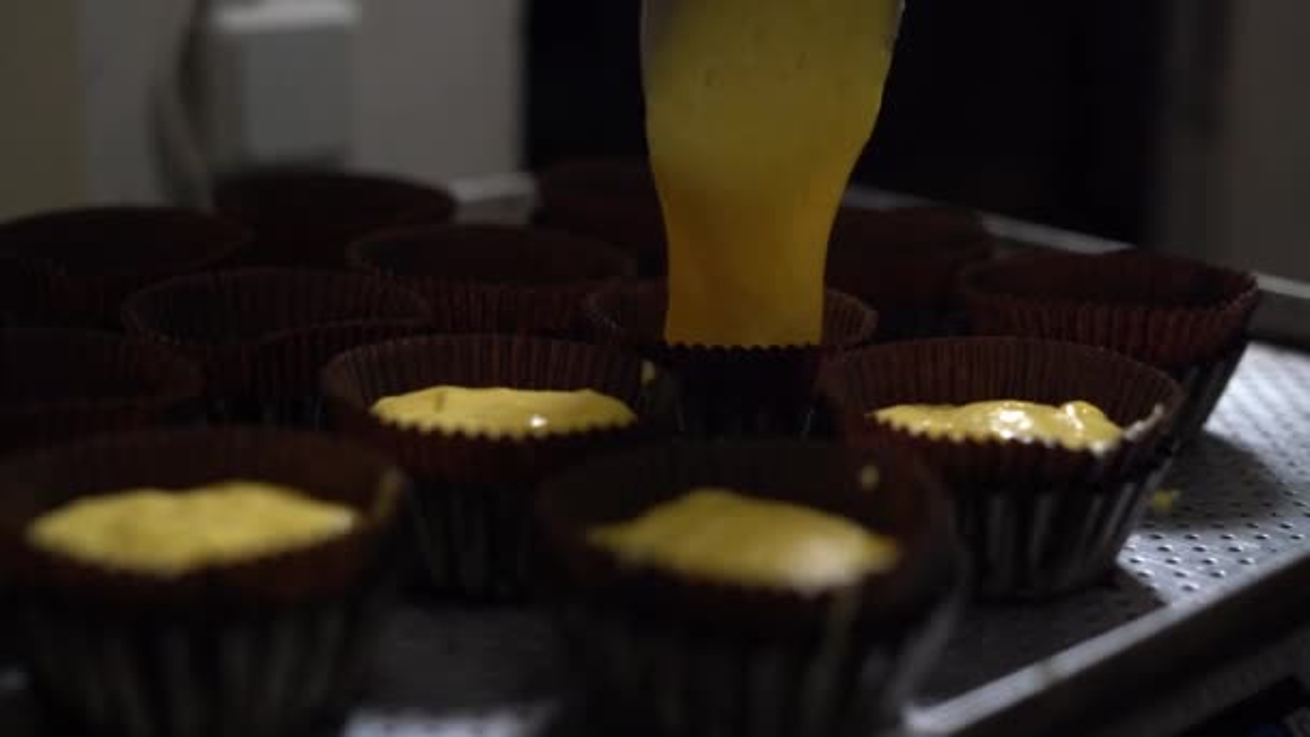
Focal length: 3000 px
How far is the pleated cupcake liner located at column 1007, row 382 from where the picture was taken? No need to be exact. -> about 62 cm
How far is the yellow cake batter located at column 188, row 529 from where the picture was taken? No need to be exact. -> about 51 cm
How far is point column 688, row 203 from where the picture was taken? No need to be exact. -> about 61 cm
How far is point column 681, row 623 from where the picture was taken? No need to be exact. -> about 49 cm
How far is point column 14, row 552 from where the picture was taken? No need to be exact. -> about 50 cm
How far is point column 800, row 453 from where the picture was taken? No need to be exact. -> about 54 cm
